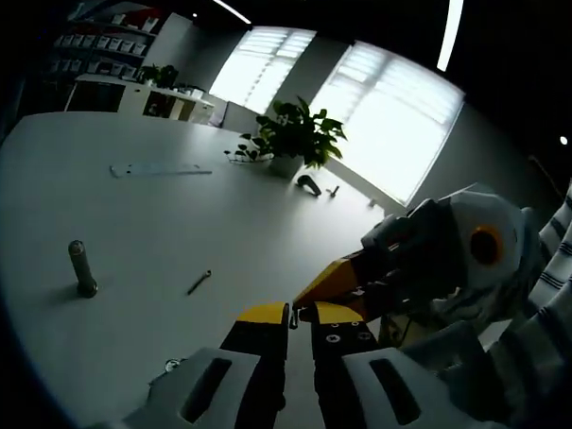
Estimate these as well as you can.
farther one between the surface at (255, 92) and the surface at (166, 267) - The surface at (255, 92).
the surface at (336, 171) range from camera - 2.5 metres.
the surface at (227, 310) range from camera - 0.2 metres.
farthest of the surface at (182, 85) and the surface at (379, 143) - The surface at (182, 85).
